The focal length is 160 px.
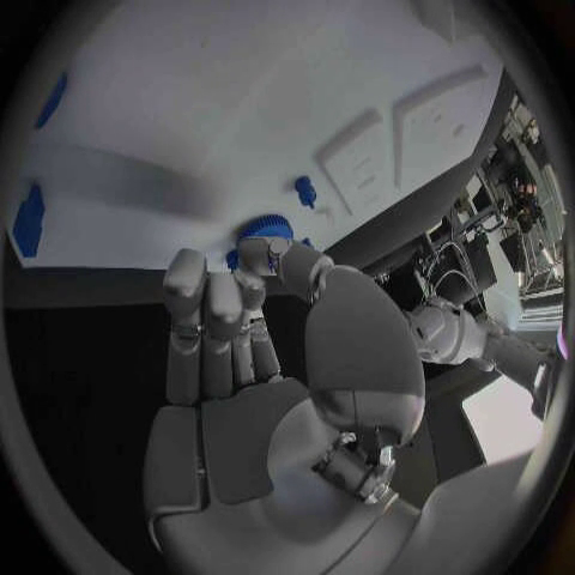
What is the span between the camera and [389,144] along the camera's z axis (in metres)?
0.098

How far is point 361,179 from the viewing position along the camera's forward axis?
12.5cm

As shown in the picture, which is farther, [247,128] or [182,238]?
[182,238]

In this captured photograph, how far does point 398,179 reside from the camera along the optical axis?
0.457 ft

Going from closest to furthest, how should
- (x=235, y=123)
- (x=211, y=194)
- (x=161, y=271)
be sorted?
(x=235, y=123) < (x=211, y=194) < (x=161, y=271)

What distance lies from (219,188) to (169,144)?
0.048 m

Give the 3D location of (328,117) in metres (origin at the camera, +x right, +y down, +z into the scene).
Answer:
(0.029, -0.083, 0.076)

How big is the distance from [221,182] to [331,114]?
0.259 ft

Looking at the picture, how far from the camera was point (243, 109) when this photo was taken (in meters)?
0.057

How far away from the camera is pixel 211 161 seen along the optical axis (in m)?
0.079

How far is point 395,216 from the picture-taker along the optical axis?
0.262m

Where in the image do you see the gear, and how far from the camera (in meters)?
(264, 229), 0.139 meters

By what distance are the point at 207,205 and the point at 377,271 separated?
145.5cm

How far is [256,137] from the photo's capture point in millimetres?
77

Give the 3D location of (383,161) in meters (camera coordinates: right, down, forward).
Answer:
(0.091, -0.090, 0.111)

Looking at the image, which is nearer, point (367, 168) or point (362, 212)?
point (367, 168)

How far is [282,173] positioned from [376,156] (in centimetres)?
8.1

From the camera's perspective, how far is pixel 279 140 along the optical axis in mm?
83
